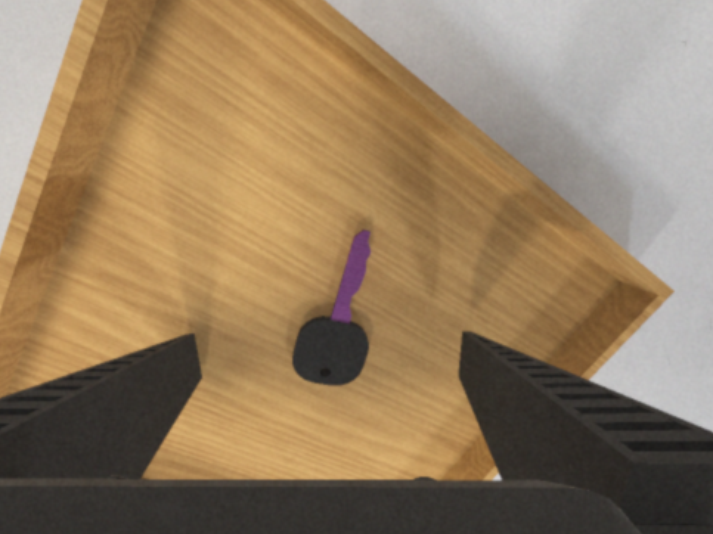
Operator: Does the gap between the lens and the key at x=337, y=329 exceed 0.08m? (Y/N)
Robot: Y
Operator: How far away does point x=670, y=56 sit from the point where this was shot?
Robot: About 0.090m from the camera.
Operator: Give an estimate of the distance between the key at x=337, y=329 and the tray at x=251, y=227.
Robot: I get 0.043m.
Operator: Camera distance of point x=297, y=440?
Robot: The camera is 0.113m from point x=297, y=440.
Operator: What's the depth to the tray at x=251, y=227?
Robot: Maybe 0.087m.
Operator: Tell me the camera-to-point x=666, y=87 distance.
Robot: It's about 0.093m away.
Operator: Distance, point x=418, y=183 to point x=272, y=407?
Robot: approx 0.097m
